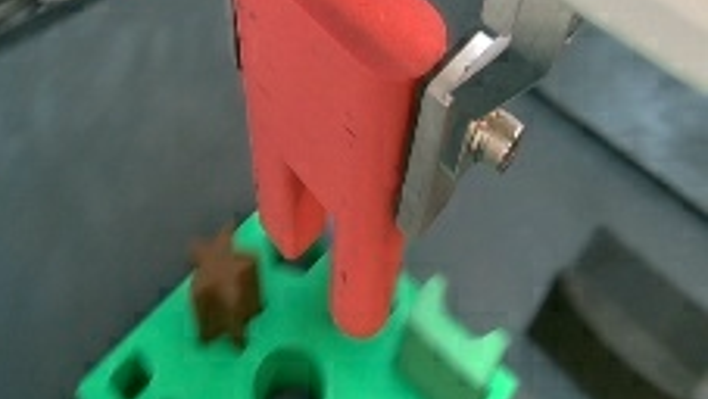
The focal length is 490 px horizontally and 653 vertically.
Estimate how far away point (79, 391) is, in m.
0.354
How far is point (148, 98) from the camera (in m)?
0.419
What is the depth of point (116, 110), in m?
0.405
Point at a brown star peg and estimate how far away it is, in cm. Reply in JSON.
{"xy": [226, 288], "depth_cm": 33.6}
